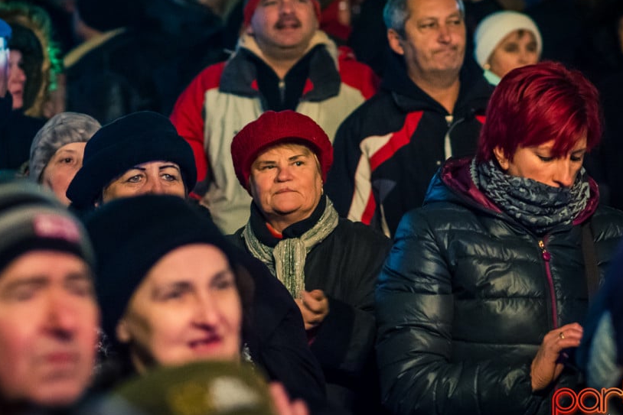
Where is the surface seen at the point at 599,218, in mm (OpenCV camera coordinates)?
(1165, 46, 9969)

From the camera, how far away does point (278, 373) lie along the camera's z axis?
27.9 ft

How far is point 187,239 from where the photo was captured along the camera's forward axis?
22.6 ft

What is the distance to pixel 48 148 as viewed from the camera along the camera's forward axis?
12242mm

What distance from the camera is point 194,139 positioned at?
48.2 feet

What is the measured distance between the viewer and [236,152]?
11632 mm

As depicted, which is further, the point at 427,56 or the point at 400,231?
the point at 427,56

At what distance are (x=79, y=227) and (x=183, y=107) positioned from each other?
875 cm

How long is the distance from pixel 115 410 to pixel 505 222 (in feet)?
17.6

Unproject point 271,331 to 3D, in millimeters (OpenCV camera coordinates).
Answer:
(-142, 437, 8688)

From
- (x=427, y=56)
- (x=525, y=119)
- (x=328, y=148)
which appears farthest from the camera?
(x=427, y=56)

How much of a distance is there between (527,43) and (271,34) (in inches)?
65.6

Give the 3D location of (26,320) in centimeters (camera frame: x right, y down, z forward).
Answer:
(-64, 25, 552)

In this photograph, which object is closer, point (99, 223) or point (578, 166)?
point (99, 223)

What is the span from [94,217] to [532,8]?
11393 mm

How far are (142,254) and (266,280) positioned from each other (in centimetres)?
204

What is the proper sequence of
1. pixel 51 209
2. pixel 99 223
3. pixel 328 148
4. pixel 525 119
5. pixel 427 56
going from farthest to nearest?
pixel 427 56 > pixel 328 148 > pixel 525 119 > pixel 99 223 > pixel 51 209

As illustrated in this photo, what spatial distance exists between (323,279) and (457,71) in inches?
128

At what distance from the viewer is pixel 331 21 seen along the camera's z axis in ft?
60.5

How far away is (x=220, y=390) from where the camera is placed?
5.31m

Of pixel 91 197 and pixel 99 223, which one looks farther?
pixel 91 197

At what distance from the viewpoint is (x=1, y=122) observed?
14.7 meters

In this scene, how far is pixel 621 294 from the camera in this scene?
6.38 meters
